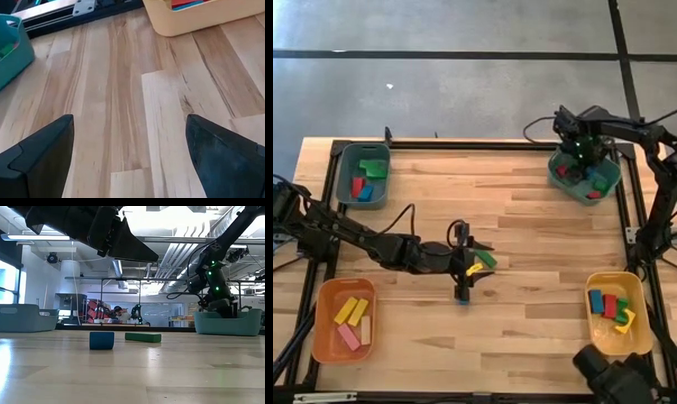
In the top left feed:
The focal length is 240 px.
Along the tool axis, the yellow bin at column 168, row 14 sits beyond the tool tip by 10 inches.
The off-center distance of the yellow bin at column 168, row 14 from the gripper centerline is 3 inches to the right.
